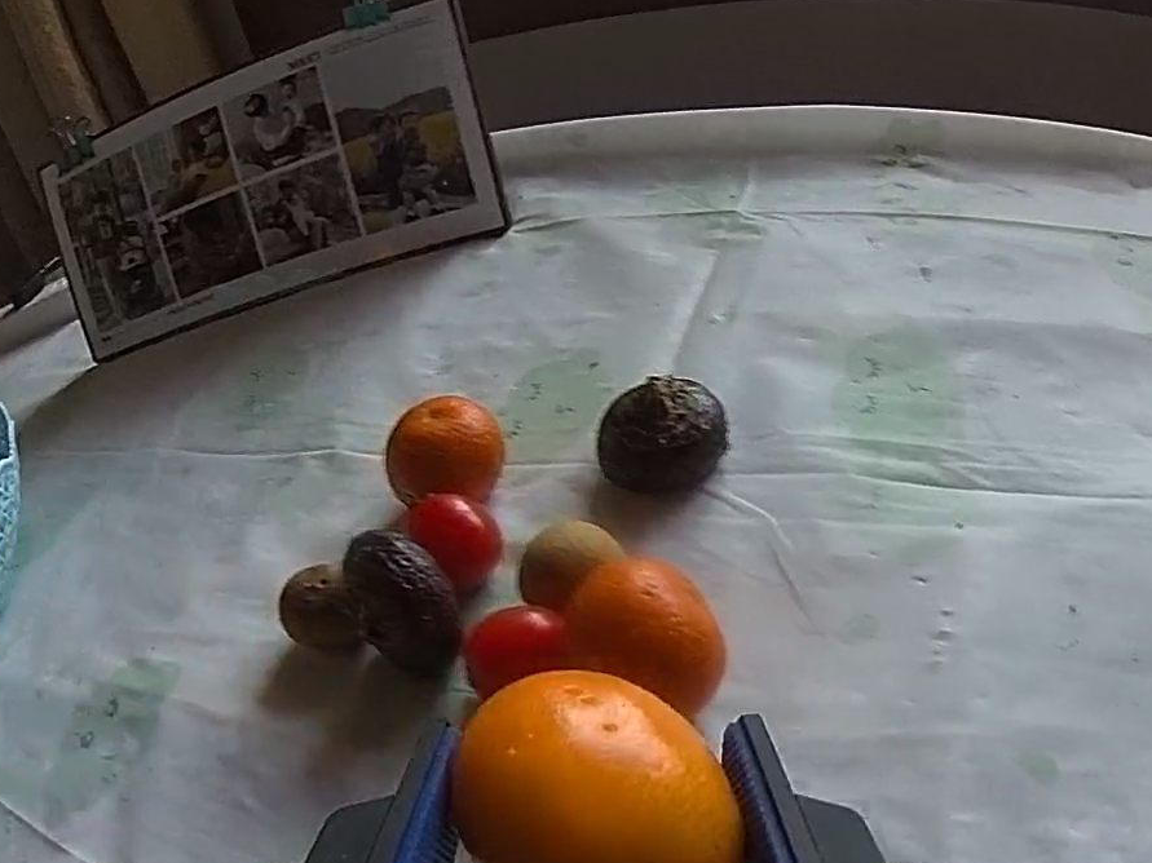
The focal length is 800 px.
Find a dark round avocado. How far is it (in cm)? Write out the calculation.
Position in the image: (662, 438)
Edges: (597, 434), (727, 434)
Apparent size = 727 - 597 = 130 px
Physical size ≈ 3.8 cm
Distance from the camera = focal length * physical size / apparent size = 800 * 3.8 / 130 = 23.4 cm
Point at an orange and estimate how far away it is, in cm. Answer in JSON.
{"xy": [597, 817], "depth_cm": 9.0}
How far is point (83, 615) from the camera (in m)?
0.261
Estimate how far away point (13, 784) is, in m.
0.209
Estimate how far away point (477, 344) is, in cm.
32.7
